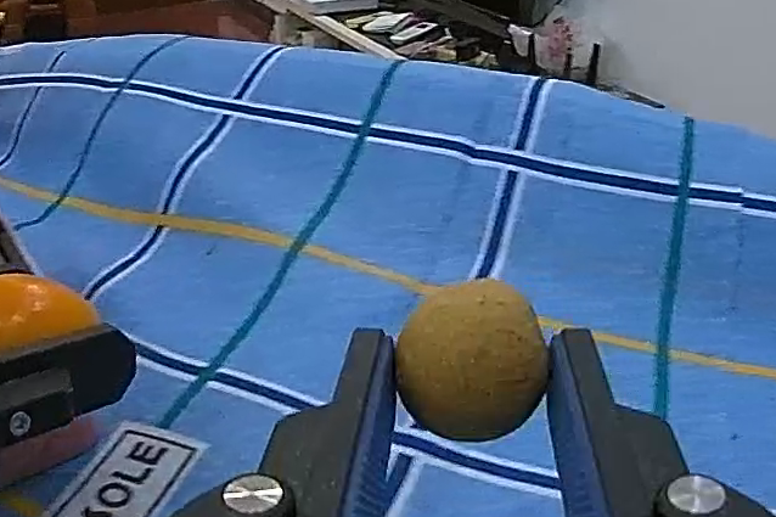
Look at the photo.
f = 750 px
[request] Please work out how wide the small brownish round fruit at <472, 366> is.
[reply] 24 millimetres.
[request] please estimate depth for the small brownish round fruit at <472, 366>
[reply] 111 millimetres.
